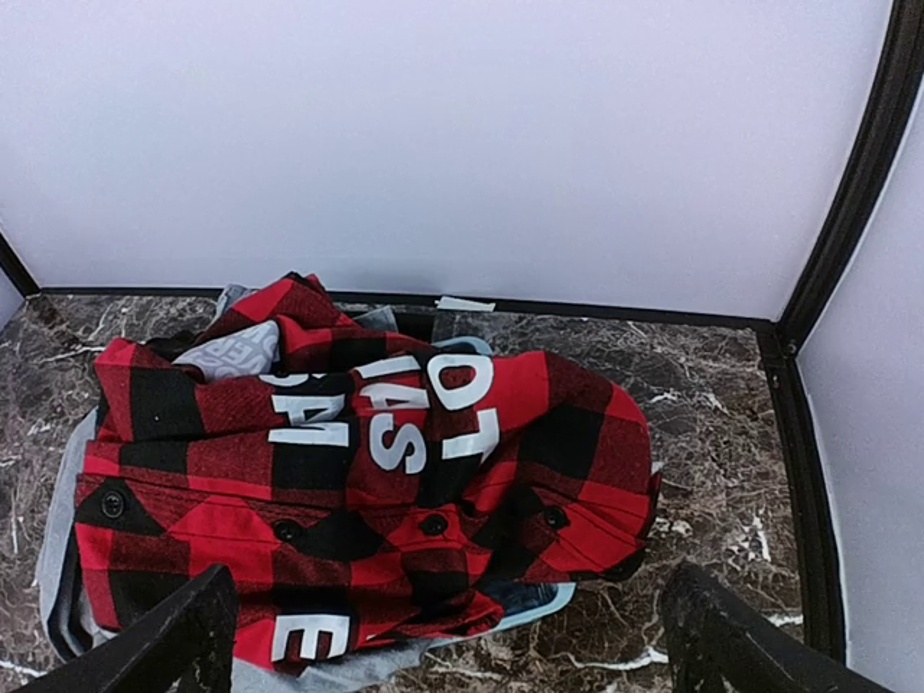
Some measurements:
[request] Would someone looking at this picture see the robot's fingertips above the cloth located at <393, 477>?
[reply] No.
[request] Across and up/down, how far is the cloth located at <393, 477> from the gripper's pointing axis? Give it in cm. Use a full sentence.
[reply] The in-plane displacement from the gripper axis to the cloth located at <393, 477> amounts to 2.7 cm left and 6.6 cm down.
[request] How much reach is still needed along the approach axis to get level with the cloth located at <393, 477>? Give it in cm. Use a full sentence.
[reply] Moving straight along its axis, the tool tip reaches the level of the cloth located at <393, 477> after 11.7 cm.
